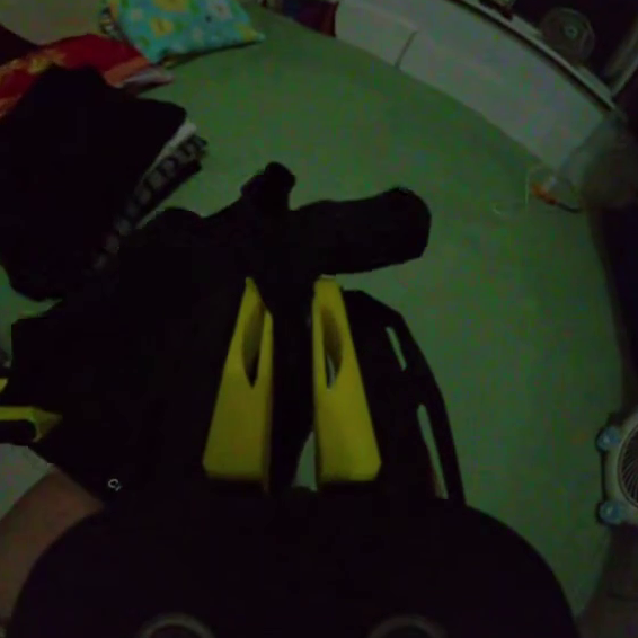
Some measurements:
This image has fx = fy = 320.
**Question:** What's the distance from my viewpoint to point (219, 90)? Measure in m. Return JSON.
**Answer:** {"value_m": 1.072}

**Question:** Not the pixel distance, the real one: how far is point (543, 391) from point (488, 481)? Measure in m. Return JSON.
**Answer:** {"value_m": 0.368}

**Question:** Find the distance between point (481, 170) and the camera. Measure in m. Return JSON.
**Answer:** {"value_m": 1.324}

**Question:** How far does point (356, 36) lie from the point of view of this shot? Measure in m. Return JSON.
**Answer:** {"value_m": 1.640}

**Question:** What is the distance between the camera and point (481, 472)? Measure in m. Return JSON.
**Answer:** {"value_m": 0.703}

**Question:** How far off is point (488, 481) from whoever took this picture? Measure in m. Return JSON.
**Answer:** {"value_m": 0.700}

**Question:** what's the real distance point (542, 504) to point (356, 36)
Measure in m. Return JSON.
**Answer:** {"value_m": 2.672}

